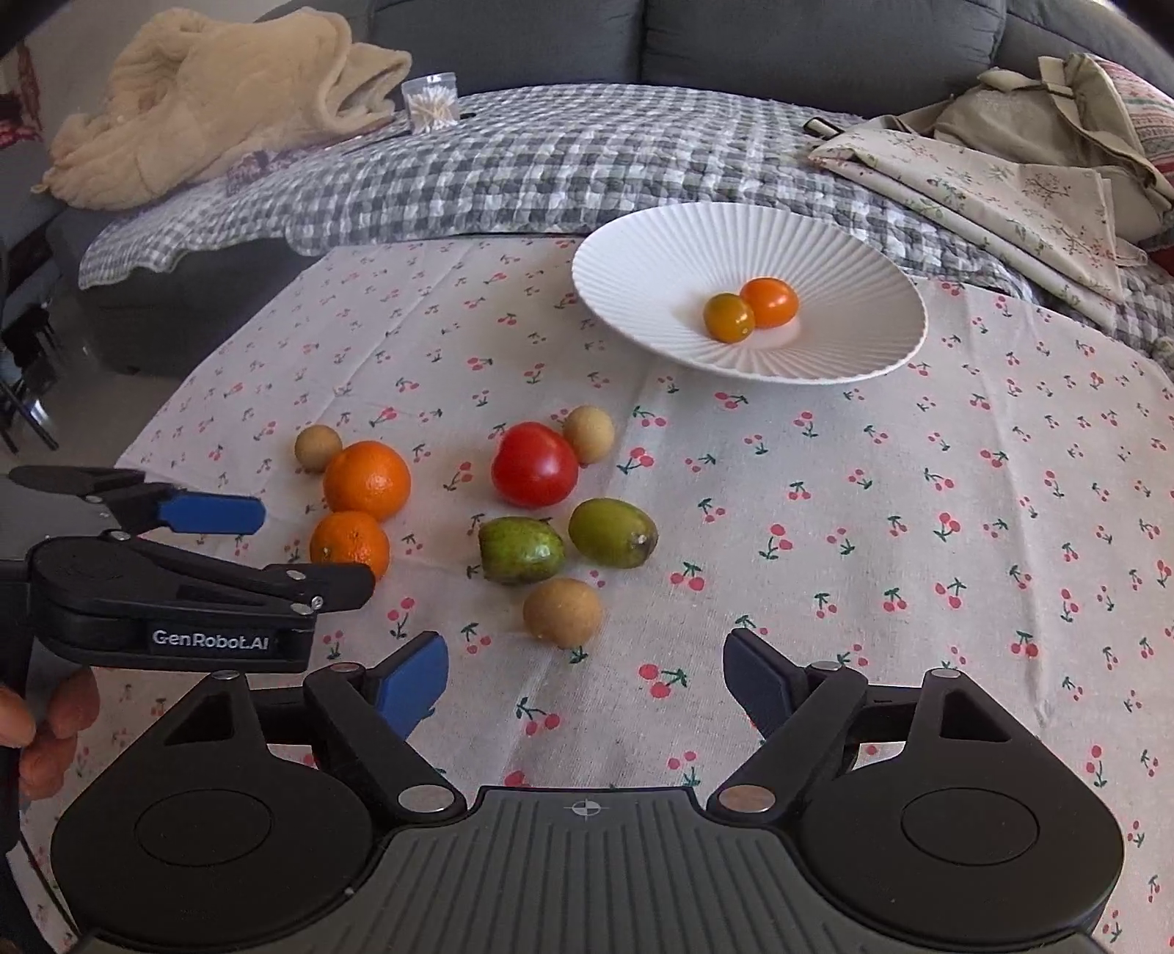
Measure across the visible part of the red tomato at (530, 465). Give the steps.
Physical size ≈ 3.7 cm
Endpoints: (497, 452), (576, 483)
Apparent size = sqrt((576 - 497)^2 + (483 - 452)^2) = 85 px
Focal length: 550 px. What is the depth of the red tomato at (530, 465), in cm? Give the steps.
Depth = focal length * physical size / apparent size = 550 * 3.7 / 85 = 23.9 cm
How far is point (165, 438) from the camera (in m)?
0.327
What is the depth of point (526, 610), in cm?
20.3
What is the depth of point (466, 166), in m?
0.444
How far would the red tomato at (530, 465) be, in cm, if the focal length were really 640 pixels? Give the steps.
Depth = focal length * physical size / apparent size = 640 * 3.7 / 85 = 27.9 cm
